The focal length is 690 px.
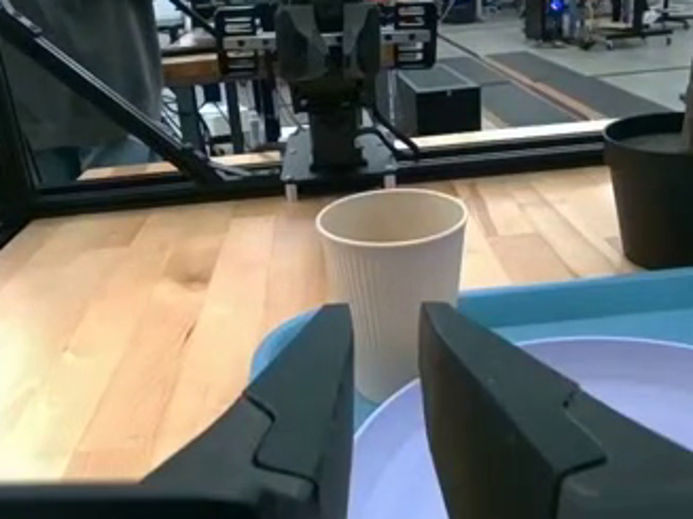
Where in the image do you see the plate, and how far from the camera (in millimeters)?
[670, 414], 371 millimeters

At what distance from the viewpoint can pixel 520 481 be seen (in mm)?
73

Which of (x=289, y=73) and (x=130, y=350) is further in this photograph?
(x=289, y=73)

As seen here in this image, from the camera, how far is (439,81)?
8.407ft

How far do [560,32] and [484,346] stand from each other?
5339 mm

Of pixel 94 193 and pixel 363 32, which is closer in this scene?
pixel 363 32

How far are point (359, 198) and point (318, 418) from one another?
0.330 metres

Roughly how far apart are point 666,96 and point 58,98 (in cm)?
348.0

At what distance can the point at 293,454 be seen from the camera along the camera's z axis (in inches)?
2.44

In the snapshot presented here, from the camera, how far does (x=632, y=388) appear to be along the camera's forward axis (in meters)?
0.390

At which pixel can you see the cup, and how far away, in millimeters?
(393, 274), 340 millimeters

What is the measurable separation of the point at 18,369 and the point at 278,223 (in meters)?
0.285

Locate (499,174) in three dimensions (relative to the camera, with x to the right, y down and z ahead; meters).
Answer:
(0.166, -0.093, 0.750)

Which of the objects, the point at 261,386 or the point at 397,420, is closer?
the point at 261,386

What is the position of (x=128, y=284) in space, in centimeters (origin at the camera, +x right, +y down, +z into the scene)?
(-18.4, 2.1, 57.2)

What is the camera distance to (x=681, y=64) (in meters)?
4.116

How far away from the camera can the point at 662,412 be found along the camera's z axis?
36.7 centimetres

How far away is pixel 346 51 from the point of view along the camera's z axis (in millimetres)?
528

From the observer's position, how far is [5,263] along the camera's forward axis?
0.638 metres
